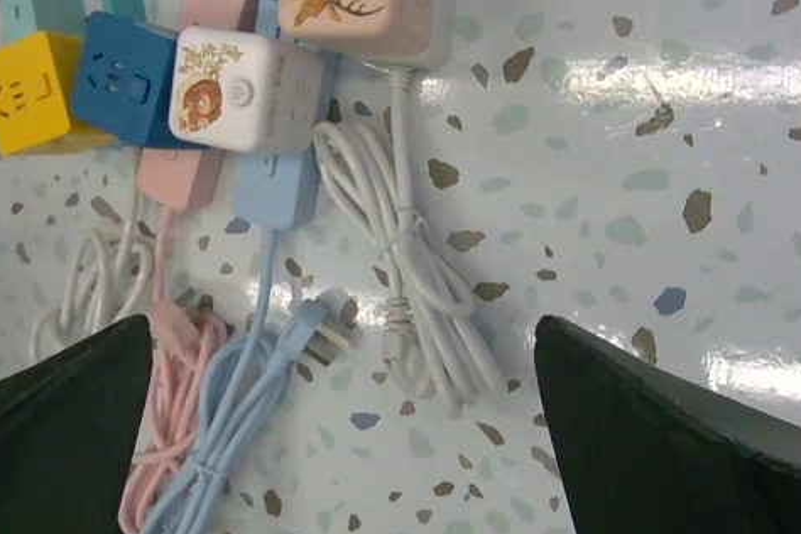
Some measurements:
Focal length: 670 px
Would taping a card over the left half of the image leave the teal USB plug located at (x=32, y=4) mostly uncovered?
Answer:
No.
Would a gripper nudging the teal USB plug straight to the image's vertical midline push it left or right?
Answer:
Right.
